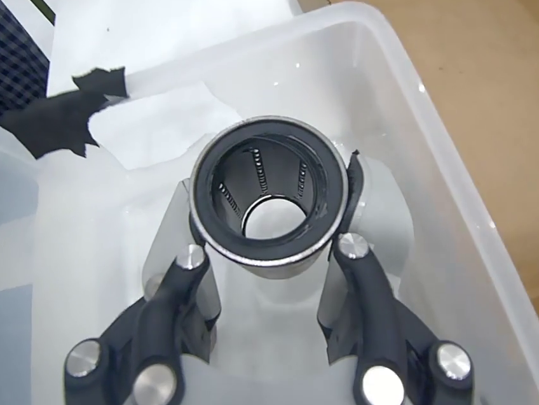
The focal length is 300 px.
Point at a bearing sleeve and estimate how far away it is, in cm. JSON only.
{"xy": [269, 251], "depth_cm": 9.4}
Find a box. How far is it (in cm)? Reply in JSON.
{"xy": [522, 65], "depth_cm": 20.3}
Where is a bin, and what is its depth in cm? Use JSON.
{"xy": [431, 114], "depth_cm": 10.3}
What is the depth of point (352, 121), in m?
0.188
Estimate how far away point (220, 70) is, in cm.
13.7
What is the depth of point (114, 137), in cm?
16.1
